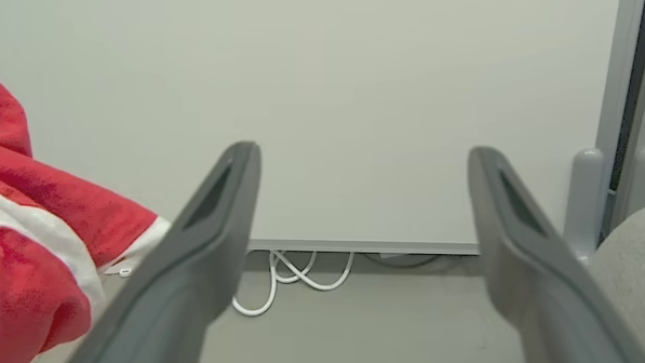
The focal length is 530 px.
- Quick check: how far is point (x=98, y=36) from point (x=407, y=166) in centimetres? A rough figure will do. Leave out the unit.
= 45
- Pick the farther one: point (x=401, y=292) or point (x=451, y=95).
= point (x=401, y=292)
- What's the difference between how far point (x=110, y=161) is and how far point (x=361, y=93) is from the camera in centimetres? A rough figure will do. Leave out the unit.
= 12
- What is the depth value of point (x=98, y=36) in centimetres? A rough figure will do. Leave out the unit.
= 71
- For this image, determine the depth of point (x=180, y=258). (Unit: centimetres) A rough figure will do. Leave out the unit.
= 8
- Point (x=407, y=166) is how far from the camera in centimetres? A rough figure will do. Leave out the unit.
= 74
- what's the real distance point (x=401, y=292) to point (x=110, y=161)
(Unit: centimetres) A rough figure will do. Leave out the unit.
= 48
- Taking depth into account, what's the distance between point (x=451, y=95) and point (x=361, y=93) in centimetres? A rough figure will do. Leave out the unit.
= 12
